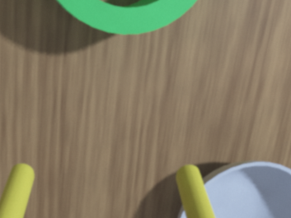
The spot at pixel [84, 21] is how far from the camera? In centimetres, please. Roughly is fine. Number only.

18

Relative to the camera, is the spot at pixel [8, 81] farther off than the spot at pixel [238, 50]? Write 1 for yes and 0 for no.

0

What's the 3D distance the spot at pixel [187, 89] to the spot at pixel [89, 42]? In centimetres, please. Roughly is fine. Number only.

9

What is the distance between the camera and the spot at pixel [187, 89]? In centimetres, please. Roughly is fine. Number only.

27

I need the actual distance from the spot at pixel [238, 50] to the spot at pixel [8, 81], not the on-screen one. In centimetres, please. Roughly is fine. Number only.

18

how far apart the spot at pixel [84, 21] and the spot at pixel [6, 136]
In centimetres, please. Roughly is fine. Number only.

12

I'd like the distance from the camera to the spot at pixel [181, 11]. In centimetres, please. Roughly is fine. Number only.

20

What depth does the camera see the spot at pixel [89, 42] at? In centimetres, please. Roughly is fine. Number only.

23

